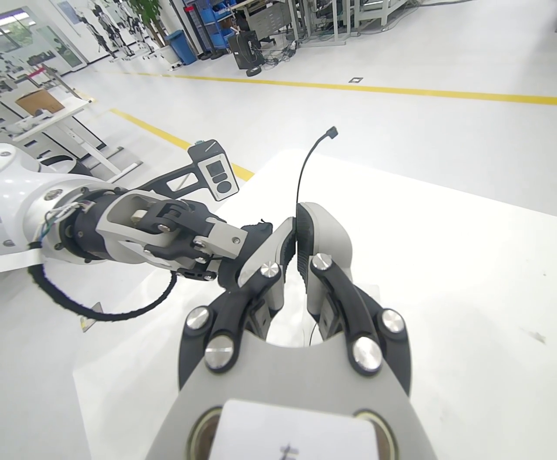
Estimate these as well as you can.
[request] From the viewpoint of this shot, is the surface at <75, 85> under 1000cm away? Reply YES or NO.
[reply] YES.
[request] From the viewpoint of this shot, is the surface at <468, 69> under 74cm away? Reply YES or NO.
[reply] NO.
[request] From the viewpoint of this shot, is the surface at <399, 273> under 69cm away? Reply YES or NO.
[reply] YES.
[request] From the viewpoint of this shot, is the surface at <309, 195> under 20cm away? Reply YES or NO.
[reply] NO.
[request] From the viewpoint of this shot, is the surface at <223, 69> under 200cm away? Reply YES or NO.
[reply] NO.
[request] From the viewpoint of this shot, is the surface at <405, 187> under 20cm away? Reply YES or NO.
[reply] NO.
